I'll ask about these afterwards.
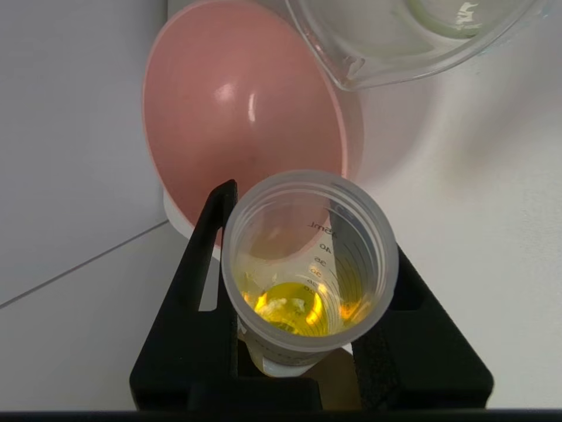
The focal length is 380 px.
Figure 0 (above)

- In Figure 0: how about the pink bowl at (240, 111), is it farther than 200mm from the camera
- Yes.
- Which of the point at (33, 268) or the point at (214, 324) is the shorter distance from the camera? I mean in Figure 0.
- The point at (214, 324).
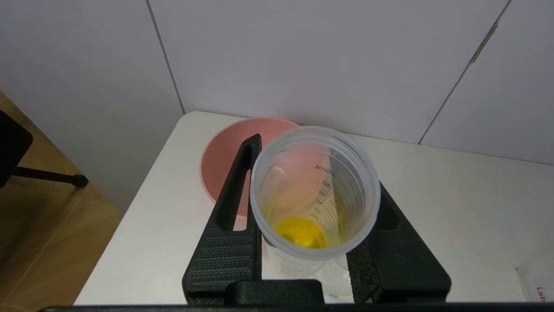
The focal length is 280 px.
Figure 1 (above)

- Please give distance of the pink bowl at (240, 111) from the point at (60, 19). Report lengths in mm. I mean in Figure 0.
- 130mm.
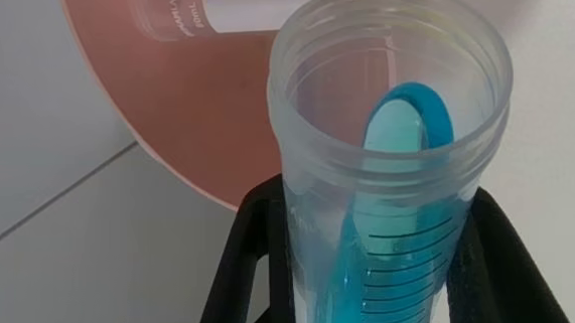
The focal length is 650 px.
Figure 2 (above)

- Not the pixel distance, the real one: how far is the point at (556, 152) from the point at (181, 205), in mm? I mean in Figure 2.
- 329mm.
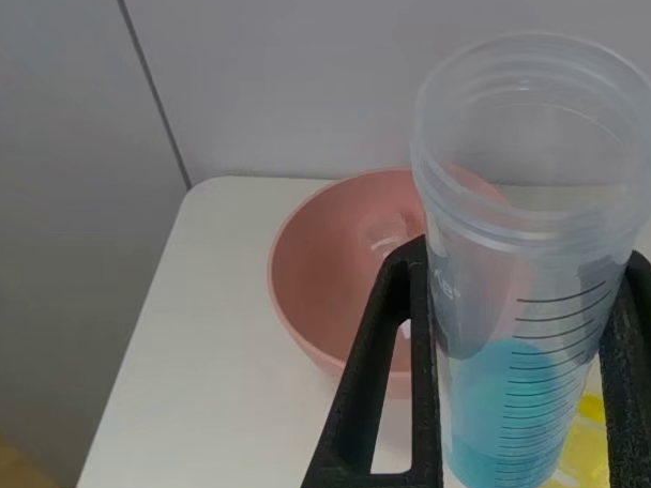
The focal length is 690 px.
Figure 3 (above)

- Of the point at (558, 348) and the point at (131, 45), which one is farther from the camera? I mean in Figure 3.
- The point at (131, 45).
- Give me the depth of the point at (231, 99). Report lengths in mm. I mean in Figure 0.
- 266mm.
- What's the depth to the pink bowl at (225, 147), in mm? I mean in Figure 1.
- 369mm.
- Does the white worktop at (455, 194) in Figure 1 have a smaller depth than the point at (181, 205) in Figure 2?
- Yes.
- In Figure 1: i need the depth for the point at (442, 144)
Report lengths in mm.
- 432mm.
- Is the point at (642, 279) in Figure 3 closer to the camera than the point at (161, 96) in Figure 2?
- Yes.
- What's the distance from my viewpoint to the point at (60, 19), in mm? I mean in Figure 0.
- 230mm.
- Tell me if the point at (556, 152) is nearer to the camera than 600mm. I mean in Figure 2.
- Yes.
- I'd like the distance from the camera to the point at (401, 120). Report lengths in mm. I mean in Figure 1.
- 410mm.
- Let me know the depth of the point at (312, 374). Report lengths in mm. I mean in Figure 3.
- 443mm.
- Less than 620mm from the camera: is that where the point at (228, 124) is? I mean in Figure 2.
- Yes.
